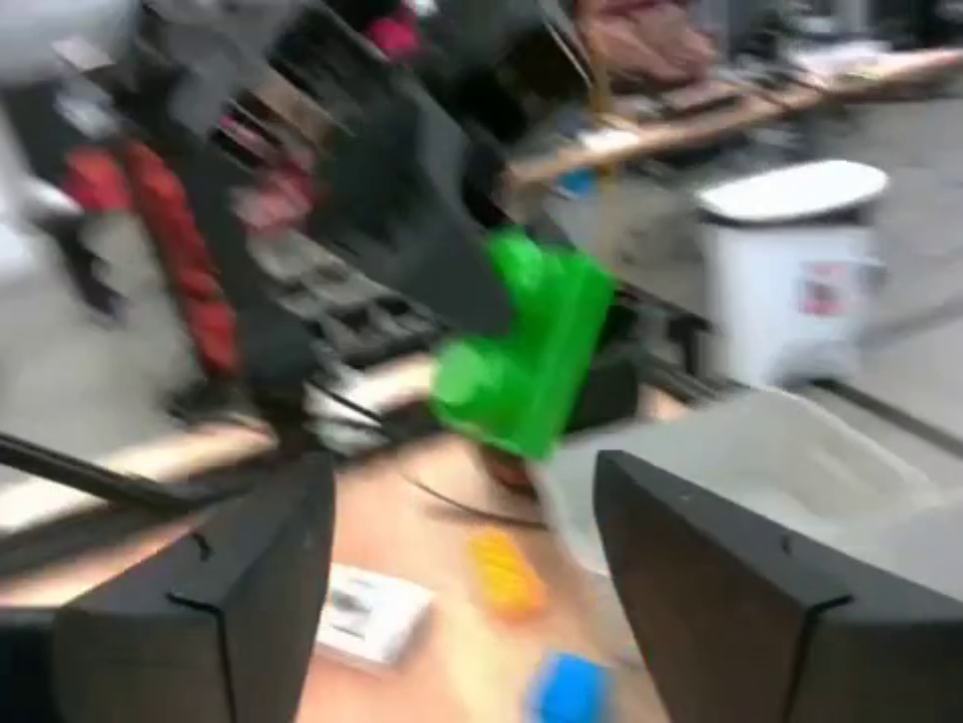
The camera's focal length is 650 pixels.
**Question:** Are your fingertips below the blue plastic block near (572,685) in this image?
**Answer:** No.

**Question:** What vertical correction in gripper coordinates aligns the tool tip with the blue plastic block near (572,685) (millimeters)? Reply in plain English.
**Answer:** The gripper's vertical error to the blue plastic block near (572,685), expressed in its own frame, is 233 mm down.

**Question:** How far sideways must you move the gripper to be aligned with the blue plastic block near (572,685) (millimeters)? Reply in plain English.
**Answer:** With respect to the gripper tips, the lateral displacement of the blue plastic block near (572,685) is 84 mm to the right.

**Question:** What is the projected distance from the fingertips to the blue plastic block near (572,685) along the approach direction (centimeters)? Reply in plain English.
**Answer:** The approach-axis offset between the TCP and the blue plastic block near (572,685) is 17.4 cm.

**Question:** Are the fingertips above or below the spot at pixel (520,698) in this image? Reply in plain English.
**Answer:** In the image, the fingertips are above the spot at pixel (520,698).

